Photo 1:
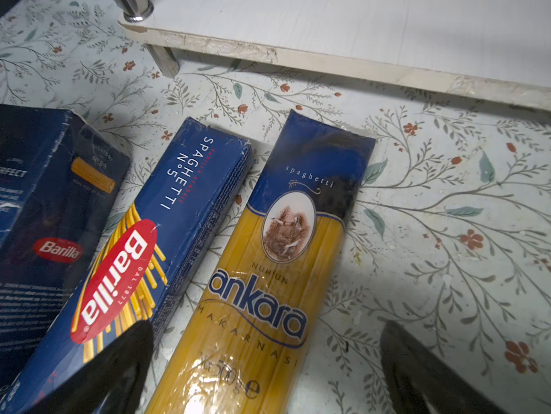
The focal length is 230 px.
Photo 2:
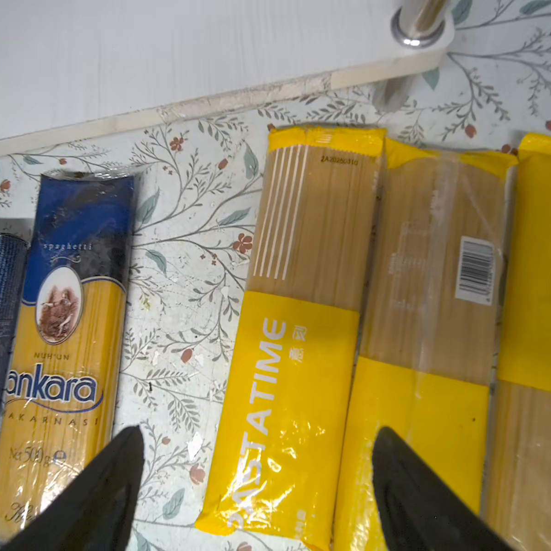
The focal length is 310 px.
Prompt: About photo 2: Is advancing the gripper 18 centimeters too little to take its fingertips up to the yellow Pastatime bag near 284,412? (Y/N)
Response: N

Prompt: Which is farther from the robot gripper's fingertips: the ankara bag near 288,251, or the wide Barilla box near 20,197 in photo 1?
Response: The wide Barilla box

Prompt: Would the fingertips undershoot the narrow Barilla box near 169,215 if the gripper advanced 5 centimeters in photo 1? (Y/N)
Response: Y

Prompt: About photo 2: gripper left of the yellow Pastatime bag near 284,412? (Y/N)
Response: Y

